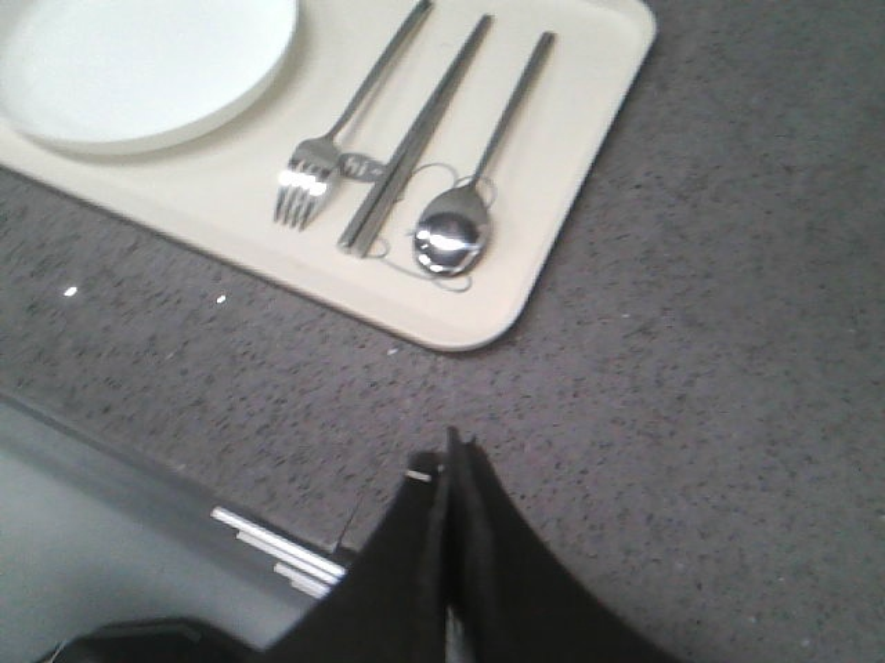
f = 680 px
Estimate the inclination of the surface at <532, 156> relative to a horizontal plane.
0 degrees
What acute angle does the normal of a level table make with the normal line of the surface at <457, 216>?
2 degrees
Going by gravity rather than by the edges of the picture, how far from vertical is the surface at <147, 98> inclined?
90 degrees
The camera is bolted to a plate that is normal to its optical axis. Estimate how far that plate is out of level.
27 degrees
